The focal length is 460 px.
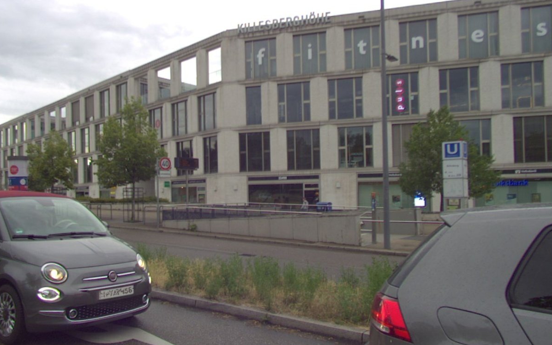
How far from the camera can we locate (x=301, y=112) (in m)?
39.8

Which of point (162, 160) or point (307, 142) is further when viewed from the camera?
point (307, 142)

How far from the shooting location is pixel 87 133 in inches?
2306

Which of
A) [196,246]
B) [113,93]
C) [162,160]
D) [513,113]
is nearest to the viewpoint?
[196,246]

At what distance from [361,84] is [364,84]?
0.36 m

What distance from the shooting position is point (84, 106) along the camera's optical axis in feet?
194

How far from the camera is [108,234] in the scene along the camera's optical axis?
16.9ft

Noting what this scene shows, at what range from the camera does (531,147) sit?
37.1 metres

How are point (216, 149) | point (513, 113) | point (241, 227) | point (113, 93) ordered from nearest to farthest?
point (241, 227) → point (513, 113) → point (216, 149) → point (113, 93)

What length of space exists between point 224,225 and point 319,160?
21.6 meters

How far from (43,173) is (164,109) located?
820 inches

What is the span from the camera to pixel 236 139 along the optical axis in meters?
40.5

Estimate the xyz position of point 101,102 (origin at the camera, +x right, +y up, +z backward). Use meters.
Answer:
(-22.23, 8.73, -56.67)

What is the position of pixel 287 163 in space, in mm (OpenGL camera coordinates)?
(924, 776, -39897)

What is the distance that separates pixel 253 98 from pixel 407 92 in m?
13.5

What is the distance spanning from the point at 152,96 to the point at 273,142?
53.3 ft

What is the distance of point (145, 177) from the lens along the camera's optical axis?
81.5 feet

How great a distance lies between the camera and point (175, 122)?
46016 millimetres

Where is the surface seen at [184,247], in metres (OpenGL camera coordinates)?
(-2.99, -2.40, -14.83)

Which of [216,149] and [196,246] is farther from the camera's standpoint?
[216,149]

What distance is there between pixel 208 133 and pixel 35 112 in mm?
44384

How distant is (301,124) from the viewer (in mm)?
39422

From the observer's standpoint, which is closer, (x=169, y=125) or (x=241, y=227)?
(x=241, y=227)
